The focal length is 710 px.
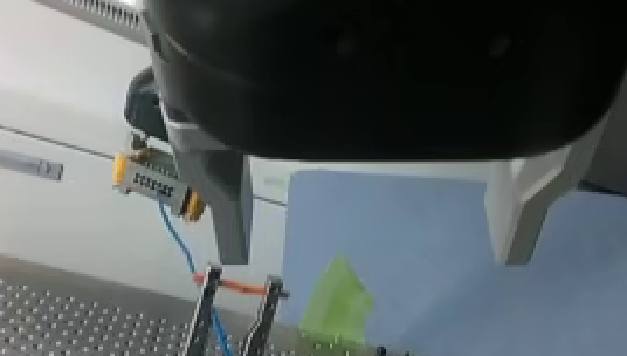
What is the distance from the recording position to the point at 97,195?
112.3 centimetres

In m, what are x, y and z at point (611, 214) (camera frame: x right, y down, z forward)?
(0.489, 0.060, 1.166)

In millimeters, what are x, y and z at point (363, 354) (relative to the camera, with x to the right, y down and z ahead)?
(50, 175, 692)

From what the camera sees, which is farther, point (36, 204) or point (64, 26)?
point (64, 26)

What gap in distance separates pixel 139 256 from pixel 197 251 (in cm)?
9.4

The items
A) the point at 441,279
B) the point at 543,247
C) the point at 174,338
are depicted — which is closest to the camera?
the point at 174,338

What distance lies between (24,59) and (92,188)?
0.332 m

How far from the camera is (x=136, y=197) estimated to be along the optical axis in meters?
1.130

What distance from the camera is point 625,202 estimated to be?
119.7 centimetres

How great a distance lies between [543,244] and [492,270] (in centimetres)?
11.7

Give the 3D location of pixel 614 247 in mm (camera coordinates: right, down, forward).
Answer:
(464, 107, 1095)

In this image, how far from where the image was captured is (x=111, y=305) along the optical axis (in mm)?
627

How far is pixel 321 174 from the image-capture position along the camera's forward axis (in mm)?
1169

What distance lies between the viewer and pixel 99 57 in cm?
129.9

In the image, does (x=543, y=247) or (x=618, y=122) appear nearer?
(x=543, y=247)

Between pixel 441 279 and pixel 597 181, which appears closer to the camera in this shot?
pixel 441 279

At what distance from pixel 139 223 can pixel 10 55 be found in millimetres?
419

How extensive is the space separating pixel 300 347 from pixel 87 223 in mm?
590

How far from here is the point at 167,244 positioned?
1148mm

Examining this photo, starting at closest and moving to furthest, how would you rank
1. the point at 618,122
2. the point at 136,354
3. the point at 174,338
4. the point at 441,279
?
the point at 136,354, the point at 174,338, the point at 441,279, the point at 618,122

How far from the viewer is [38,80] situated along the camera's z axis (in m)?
1.301

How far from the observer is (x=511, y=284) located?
39.52 inches

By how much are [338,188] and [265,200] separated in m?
0.119
